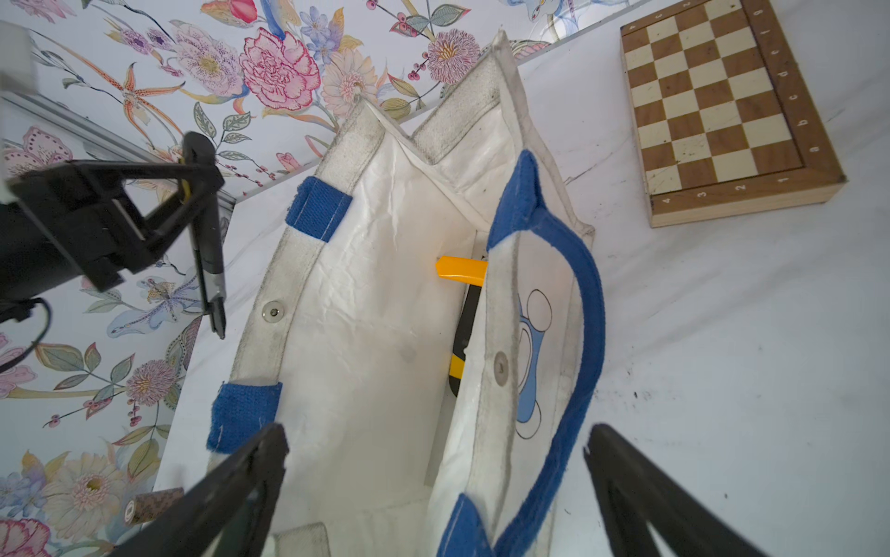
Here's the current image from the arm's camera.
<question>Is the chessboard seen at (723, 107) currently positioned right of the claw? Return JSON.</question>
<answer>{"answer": true}</answer>
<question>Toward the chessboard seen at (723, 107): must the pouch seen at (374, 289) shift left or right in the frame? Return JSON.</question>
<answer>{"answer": "right"}</answer>
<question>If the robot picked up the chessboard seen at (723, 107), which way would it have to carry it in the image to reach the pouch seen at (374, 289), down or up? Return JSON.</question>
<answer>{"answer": "down"}</answer>
